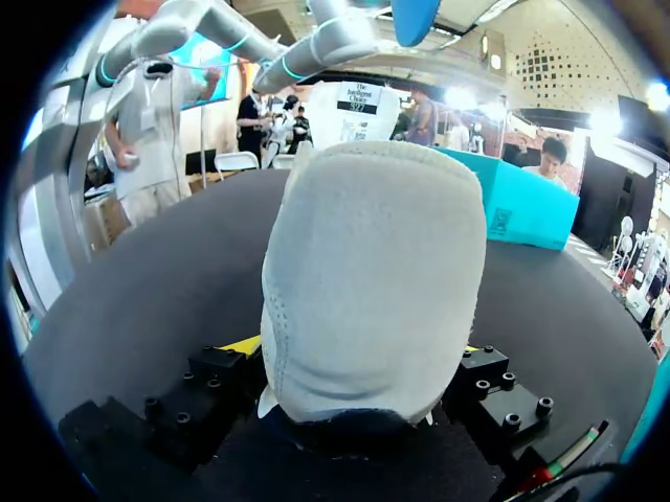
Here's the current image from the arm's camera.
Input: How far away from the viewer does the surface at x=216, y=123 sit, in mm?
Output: around 2693 millimetres
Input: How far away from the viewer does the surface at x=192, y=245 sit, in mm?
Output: around 240 millimetres
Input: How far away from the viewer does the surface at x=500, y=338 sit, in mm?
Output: around 146 millimetres
